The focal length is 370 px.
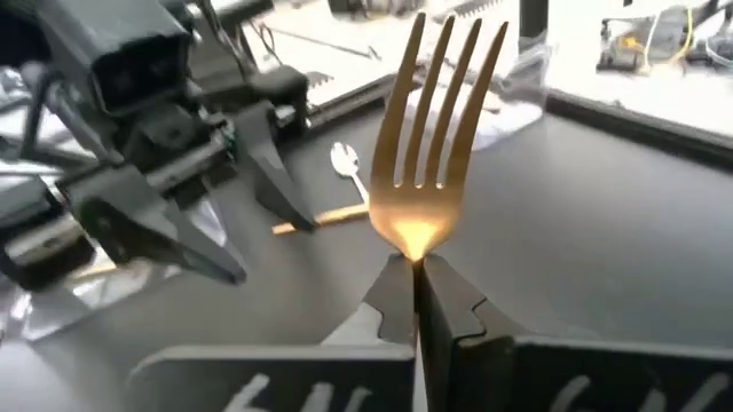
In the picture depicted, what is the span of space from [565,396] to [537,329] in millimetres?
286

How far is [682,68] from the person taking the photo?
6.936 feet

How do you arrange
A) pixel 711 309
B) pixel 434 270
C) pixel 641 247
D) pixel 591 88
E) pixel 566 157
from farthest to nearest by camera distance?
pixel 591 88 > pixel 566 157 > pixel 641 247 > pixel 711 309 > pixel 434 270

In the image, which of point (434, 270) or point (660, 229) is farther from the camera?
point (660, 229)

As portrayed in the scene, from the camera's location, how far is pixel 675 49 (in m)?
2.21

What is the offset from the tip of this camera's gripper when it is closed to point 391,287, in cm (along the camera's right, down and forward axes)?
(-0.7, -0.1, -2.9)

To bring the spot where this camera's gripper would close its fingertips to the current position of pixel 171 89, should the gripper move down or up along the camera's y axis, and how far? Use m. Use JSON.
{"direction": "up", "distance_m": 0.083}

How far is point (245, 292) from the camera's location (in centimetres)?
37.8

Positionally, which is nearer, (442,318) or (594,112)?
(442,318)

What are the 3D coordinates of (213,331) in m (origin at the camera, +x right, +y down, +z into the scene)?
(-0.150, 0.117, 0.348)

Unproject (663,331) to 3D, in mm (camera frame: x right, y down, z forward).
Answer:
(211, 90, 267)

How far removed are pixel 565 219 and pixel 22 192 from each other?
40.5cm

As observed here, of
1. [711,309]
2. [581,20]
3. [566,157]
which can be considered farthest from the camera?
[581,20]

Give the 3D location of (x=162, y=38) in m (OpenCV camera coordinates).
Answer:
(-0.099, -0.080, 0.173)

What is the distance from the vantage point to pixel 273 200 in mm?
222

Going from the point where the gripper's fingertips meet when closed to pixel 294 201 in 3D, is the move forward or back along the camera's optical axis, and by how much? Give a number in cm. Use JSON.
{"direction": "forward", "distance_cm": 10.1}

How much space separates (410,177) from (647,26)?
3094mm

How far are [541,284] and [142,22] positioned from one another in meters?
0.33

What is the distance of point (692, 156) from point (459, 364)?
0.48m

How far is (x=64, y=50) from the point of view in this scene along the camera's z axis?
0.567 feet

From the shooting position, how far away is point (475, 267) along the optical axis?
0.34m

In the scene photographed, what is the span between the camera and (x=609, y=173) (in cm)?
40.4

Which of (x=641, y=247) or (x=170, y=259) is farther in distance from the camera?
(x=641, y=247)

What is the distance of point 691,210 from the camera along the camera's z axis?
344 millimetres

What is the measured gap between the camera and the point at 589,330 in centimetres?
27.9

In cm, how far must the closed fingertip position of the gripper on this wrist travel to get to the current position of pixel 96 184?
15.9

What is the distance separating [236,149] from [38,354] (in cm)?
34.6
